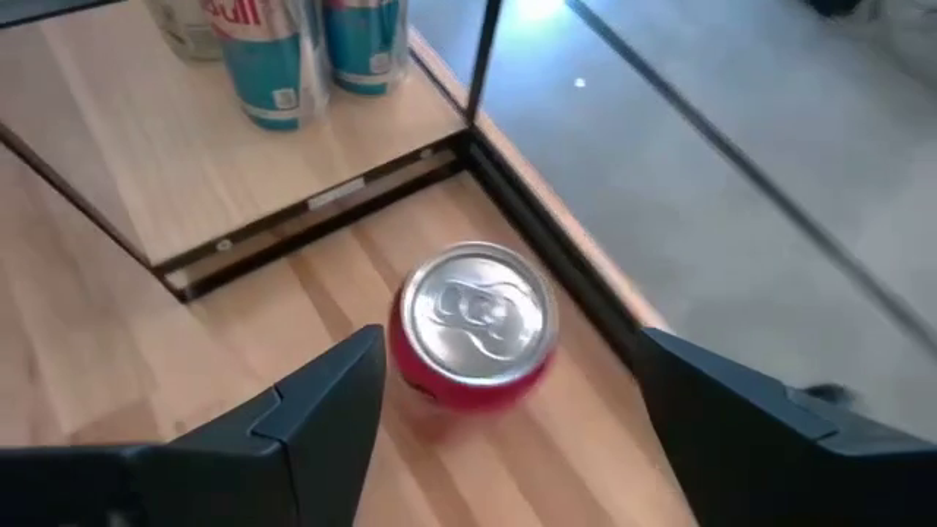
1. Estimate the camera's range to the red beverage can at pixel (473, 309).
Its depth is about 17.0 cm.
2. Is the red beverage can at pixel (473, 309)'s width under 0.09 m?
yes
